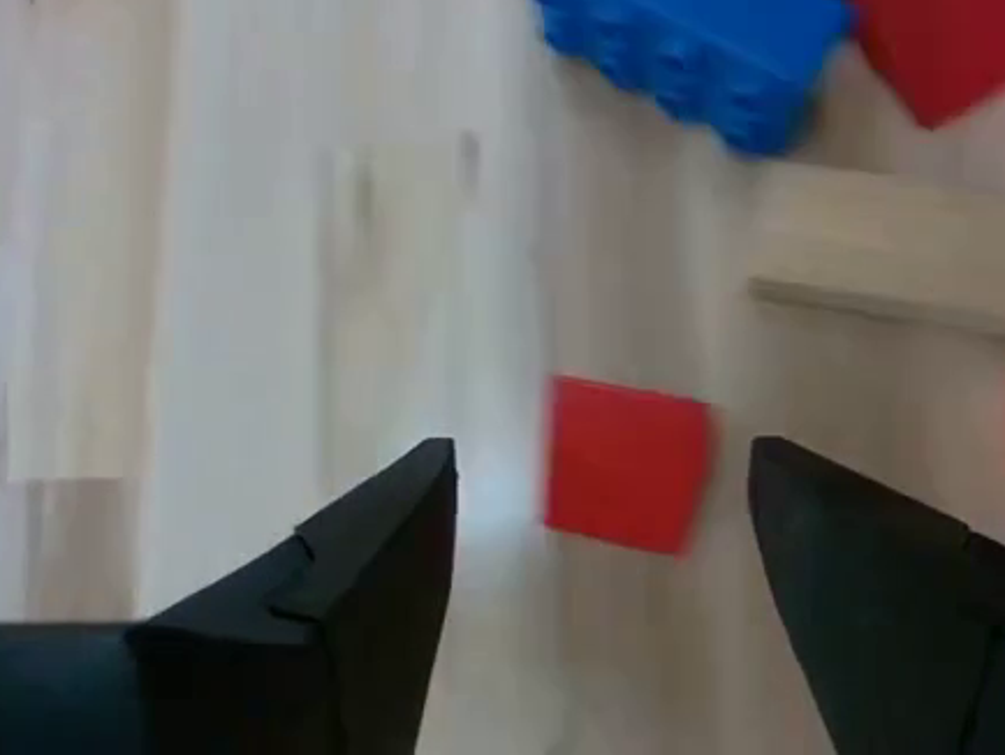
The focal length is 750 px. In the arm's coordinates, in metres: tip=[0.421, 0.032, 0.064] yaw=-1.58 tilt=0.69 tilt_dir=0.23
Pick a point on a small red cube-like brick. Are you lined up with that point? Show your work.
Small red cube-like brick: pixel (631, 434)
Where the gripper would land if lowered straight down: (627, 506)
Gap right in the image ≈ 0.002 m
Gap up in the image ≈ 0.013 m
Image right, in the arm's axes = (cos(yaw), sin(yaw)) = (cos(-1.58), sin(-1.58)) = (-0.009, -1.000)
Image up, in the arm's axes = (-sin(yaw), cos(yaw)) = (1.000, -0.009)
Move = gap right × image right + gap up × image up = 0.002 × (-0.009, -1.000) + 0.013 × (1.000, -0.009) = (0.013, -0.002) m
Goal = tip + move = (0.421, 0.032) + (0.013, -0.002) = (0.434, 0.030) m
Length of the move = √(0.013² + (-0.002)²) = 0.013 m
Lined up (within 0.02 m)? 0.013 < 0.02, so yes
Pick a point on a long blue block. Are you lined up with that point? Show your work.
Long blue block: pixel (693, 22)
Where the gripper would land if lowered straight down: (627, 506)
Gap right in the image ≈ 0.019 m
Gap up in the image ≈ 0.088 m
Image right, in the arm's axes = (cos(yaw), sin(yaw)) = (cos(-1.58), sin(-1.58)) = (-0.009, -1.000)
Image up, in the arm's axes = (-sin(yaw), cos(yaw)) = (1.000, -0.009)
Move = gap right × image right + gap up × image up = 0.019 × (-0.009, -1.000) + 0.088 × (1.000, -0.009) = (0.088, -0.020) m
Goal = tip + move = (0.421, 0.032) + (0.088, -0.020) = (0.509, 0.012) m
Length of the move = √(0.088² + (-0.020)²) = 0.090 m
Lined up (within 0.02 m)? 0.090 ≥ 0.02, so no
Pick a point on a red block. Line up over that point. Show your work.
Red block: pixel (945, 45)
Where the gripper would land if lowered straight down: (627, 506)
Gap right in the image ≈ 0.073 m
Gap up in the image ≈ 0.095 m
Image right, in the arm's axes = (cos(yaw), sin(yaw)) = (cos(-1.58), sin(-1.58)) = (-0.009, -1.000)
Image up, in the arm's axes = (-sin(yaw), cos(yaw)) = (1.000, -0.009)
Move = gap right × image right + gap up × image up = 0.073 × (-0.009, -1.000) + 0.095 × (1.000, -0.009) = (0.094, -0.074) m
Goal = tip + move = (0.421, 0.032) + (0.094, -0.074) = (0.515, -0.042) m
Length of the move = √(0.094² + (-0.074)²) = 0.120 m
Lined up before the move (within 0.02 m)? 0.120 ≥ 0.02, so no
